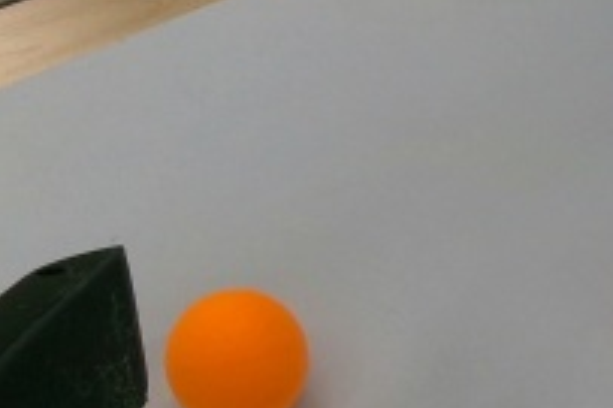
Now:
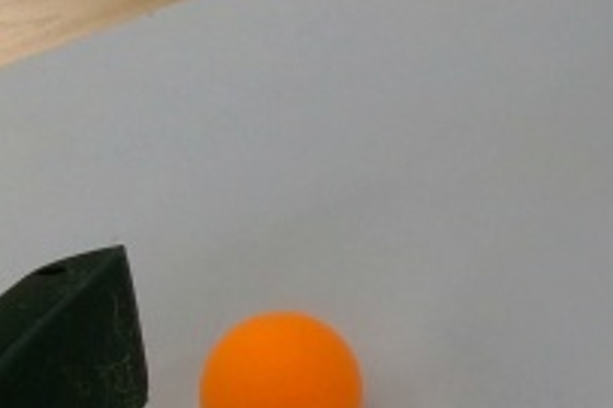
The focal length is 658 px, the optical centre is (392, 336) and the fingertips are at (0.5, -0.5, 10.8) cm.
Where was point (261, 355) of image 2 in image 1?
[216, 324]
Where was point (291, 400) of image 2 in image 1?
[242, 361]
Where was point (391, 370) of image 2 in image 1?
[344, 344]
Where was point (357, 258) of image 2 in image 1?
[315, 249]
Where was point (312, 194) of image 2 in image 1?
[276, 194]
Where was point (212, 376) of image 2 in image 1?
[175, 343]
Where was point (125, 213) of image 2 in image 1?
[107, 215]
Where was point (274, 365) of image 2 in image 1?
[228, 332]
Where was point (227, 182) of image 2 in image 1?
[200, 185]
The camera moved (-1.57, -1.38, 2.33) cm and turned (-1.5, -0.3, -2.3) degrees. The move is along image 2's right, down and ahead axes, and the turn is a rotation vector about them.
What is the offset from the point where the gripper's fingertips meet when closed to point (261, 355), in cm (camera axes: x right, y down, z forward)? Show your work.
Match in image 1: (216, 324)
Lens distortion: small
Without the rotation = (216, 324) rotated by (1.5, 0.3, 2.3) degrees = (220, 300)
Disparity in y = 300 − 355 = -55 px
Pixels from centre = 300 − 336 = -36 px
Depth = (focal length × move down − pixels from centre × move ahead) / disparity = (658 × (-1.38) − (-36) × 2.33) / (-55) = (-908.04 − (-83.88)) / (-55) = -824.16 / (-55) = 15.0 cm
Right of the camera = (x − centre x) × depth / focal length = (261 − 392) × 15.0 / 658 = -3.0 cm
Down from the camera = (y − centre y) × depth / focal length = (355 − 336) × 15.0 / 658 = 0.4 cm
From the fingertips = (right, down, depth) − fingertips = (-3.0, 0.4, 15.0) − (0.5, -0.5, 10.8) = (-3.5, 0.9, 4.2) cm
Would closing now pinch that exact spot? no
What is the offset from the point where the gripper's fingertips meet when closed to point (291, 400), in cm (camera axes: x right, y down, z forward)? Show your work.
Match in image 1: (242, 361)
Lens distortion: small
Without the rotation = (242, 361) rotated by (1.5, 0.3, 2.3) degrees = (245, 338)
Disparity in y = 338 − 400 = -62 px
Pixels from centre = 338 − 336 = 2 px
Depth = (focal length × move down − pixels from centre × move ahead) / disparity = (658 × (-1.38) − 2 × 2.33) / (-62) = (-908.04 − 4.66) / (-62) = -912.7 / (-62) = 14.7 cm
Right of the camera = (x − centre x) × depth / focal length = (291 − 392) × 14.7 / 658 = -2.3 cm
Down from the camera = (y − centre y) × depth / focal length = (400 − 336) × 14.7 / 658 = 1.4 cm
From the fingertips = (right, down, depth) − fingertips = (-2.3, 1.4, 14.7) − (0.5, -0.5, 10.8) = (-2.8, 1.9, 3.9) cm
Would closing now pinch that exact spot? no
